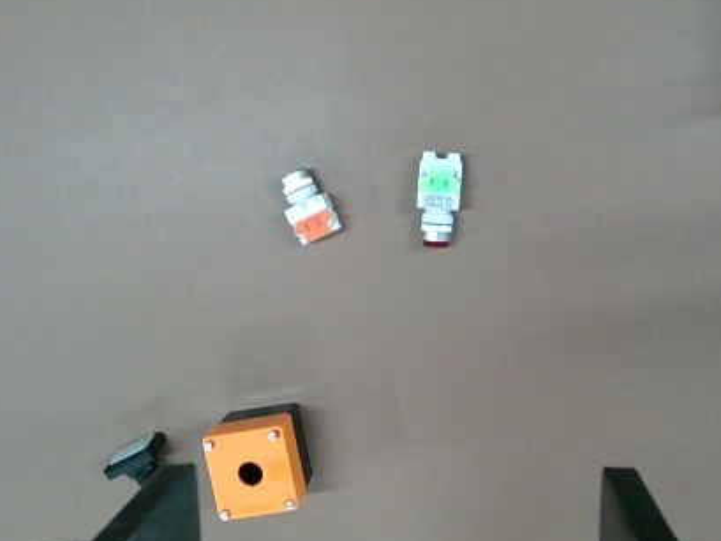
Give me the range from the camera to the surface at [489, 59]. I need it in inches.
The picture puts the surface at [489, 59] at a depth of 23 inches.
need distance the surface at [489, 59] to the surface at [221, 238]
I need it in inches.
The straight-line distance between the surface at [489, 59] and the surface at [221, 238] is 12 inches.
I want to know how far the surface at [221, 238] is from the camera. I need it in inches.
Along the camera's viewing axis, the surface at [221, 238] is 26 inches out.
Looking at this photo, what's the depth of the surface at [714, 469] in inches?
The z-distance from the camera to the surface at [714, 469] is 24 inches.
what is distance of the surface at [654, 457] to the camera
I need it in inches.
The z-distance from the camera to the surface at [654, 457] is 25 inches.
